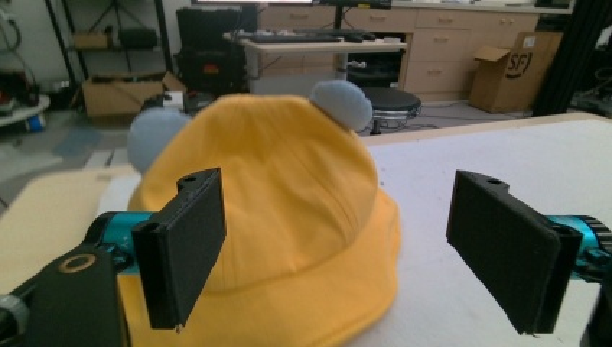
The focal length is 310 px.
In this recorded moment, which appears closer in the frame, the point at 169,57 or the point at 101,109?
the point at 101,109

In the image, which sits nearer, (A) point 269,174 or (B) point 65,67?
(A) point 269,174

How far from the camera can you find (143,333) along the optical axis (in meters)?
0.16

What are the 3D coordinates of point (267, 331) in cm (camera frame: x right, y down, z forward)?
(-2.0, 8.1, 15.9)

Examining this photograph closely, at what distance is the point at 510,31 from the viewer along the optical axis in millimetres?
2922

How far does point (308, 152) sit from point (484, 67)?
3.17 meters

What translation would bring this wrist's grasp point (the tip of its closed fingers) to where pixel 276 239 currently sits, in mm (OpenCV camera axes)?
(-27, 30, 67)

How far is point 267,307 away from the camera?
0.16 meters

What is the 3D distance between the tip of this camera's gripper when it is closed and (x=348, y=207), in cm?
8.6

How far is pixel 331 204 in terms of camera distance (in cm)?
19.4

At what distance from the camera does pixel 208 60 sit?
97.93 inches

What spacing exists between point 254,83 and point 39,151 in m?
1.41

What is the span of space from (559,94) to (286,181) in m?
1.45

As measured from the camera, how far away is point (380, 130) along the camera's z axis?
1215 mm

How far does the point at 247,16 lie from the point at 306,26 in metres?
0.90

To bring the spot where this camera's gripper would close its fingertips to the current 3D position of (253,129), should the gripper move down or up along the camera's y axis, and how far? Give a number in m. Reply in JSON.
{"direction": "up", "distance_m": 0.035}

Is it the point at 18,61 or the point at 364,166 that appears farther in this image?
the point at 18,61

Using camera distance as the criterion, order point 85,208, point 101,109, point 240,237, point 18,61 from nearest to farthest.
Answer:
point 240,237 < point 85,208 < point 101,109 < point 18,61

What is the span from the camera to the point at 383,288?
192mm

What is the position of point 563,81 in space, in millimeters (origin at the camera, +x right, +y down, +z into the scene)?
(986, -351, 1191)

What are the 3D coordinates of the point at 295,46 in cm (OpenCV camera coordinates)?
(-4.9, -55.2, 136.9)

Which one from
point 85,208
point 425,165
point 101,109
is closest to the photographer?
point 85,208

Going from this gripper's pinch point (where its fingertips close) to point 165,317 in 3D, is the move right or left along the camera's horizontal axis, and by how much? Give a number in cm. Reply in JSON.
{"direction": "left", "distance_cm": 4.0}

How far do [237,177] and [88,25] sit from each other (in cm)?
320.2

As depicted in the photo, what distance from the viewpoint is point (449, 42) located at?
2.80 m

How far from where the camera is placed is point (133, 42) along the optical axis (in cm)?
245.2

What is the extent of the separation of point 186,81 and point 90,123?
0.77 m
